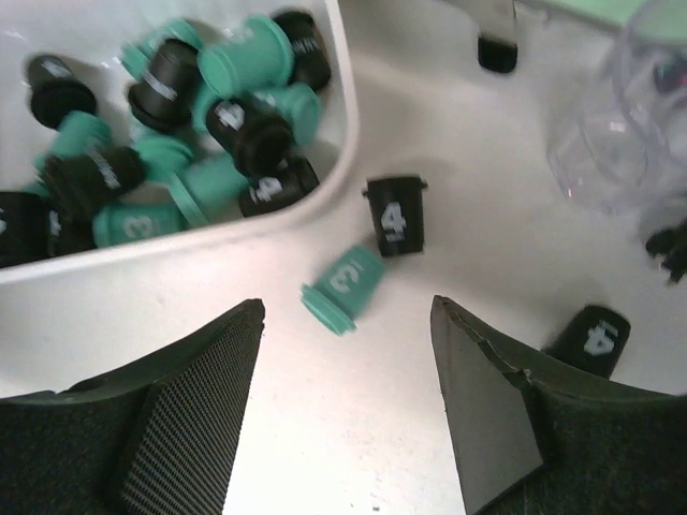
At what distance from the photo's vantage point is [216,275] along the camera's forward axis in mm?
254

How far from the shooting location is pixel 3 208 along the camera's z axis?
0.707 ft

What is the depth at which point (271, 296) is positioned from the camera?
24.9cm

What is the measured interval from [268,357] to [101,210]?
0.400 feet

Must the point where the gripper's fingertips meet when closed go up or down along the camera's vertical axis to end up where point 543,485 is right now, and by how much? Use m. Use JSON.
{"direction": "down", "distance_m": 0.019}

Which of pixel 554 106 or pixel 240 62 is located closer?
pixel 240 62

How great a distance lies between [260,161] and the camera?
21.5 cm

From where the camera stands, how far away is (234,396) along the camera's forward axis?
0.385 feet

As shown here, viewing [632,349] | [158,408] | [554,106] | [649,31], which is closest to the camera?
[158,408]

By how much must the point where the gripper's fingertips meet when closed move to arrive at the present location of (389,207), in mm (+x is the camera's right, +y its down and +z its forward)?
(28, -46, 73)

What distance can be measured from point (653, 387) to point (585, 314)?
0.193ft

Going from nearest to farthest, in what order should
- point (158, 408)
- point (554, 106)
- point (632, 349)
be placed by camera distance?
1. point (158, 408)
2. point (632, 349)
3. point (554, 106)

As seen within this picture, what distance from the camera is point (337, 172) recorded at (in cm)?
18.9

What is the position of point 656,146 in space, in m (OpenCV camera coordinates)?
(0.120, -0.044, 0.161)

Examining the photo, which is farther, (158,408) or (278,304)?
(278,304)

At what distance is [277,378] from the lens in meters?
0.242

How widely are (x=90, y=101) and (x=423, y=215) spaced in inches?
8.54

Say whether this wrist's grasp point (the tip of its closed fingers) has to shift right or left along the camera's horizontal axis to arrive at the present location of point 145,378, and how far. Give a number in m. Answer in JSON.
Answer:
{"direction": "left", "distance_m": 0.033}

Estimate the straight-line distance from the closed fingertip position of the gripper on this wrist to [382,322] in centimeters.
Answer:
9.8

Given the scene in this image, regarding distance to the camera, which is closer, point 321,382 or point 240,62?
point 240,62

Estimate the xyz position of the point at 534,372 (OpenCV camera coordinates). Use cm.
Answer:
(3.6, 2.2, 8.1)

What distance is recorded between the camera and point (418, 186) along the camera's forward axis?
219 mm

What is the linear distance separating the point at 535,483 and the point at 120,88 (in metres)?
0.310

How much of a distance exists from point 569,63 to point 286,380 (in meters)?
0.252

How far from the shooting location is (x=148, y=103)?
22.4 cm

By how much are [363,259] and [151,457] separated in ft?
0.537

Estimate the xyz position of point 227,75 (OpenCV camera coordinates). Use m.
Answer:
(-0.060, -0.093, 0.212)
